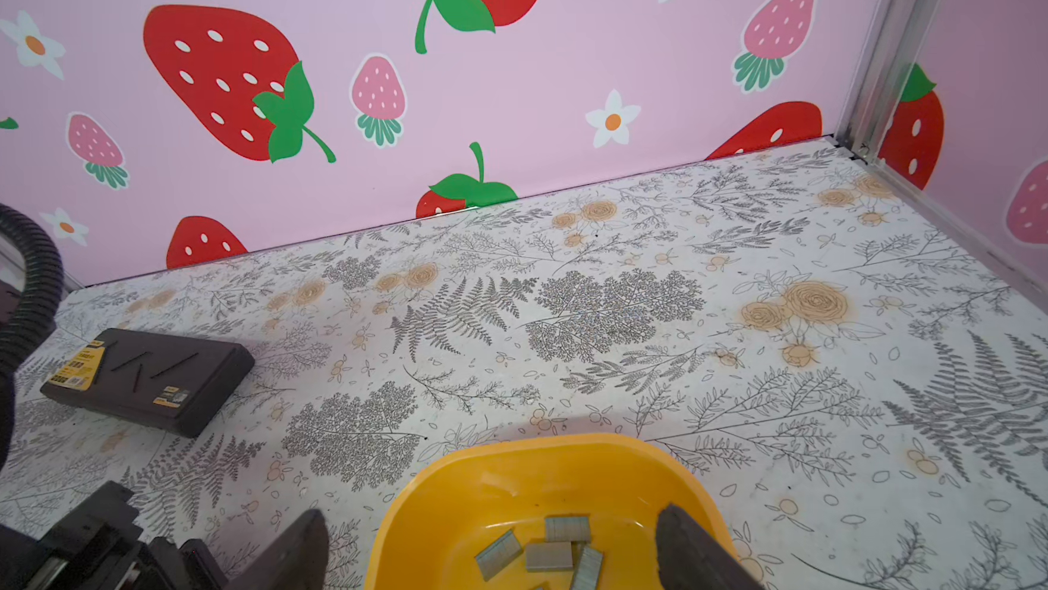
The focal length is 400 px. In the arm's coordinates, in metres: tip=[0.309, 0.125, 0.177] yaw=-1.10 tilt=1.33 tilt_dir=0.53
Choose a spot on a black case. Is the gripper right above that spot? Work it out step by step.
Black case: pixel (164, 381)
Going straight down, the gripper lands: below the picture
Offset right in the picture: about -0.365 m
Offset up in the picture: about 0.218 m
Picture right, in the arm's axes = (cos(yaw), sin(yaw)) = (cos(-1.10), sin(-1.10)) = (0.454, -0.891)
Picture up, in the arm's axes = (-sin(yaw), cos(yaw)) = (0.891, 0.454)
Move = offset right * picture right + offset up * picture up = -0.365 * (0.454, -0.891) + 0.218 * (0.891, 0.454) = (0.029, 0.424) m
Goal = tip + move = (0.309, 0.125) + (0.029, 0.424) = (0.338, 0.549) m
Distance to move = sqrt(0.029^2 + 0.424^2) = 0.425 m
Lined up (within 0.02 m)? 0.425 >= 0.02, so no
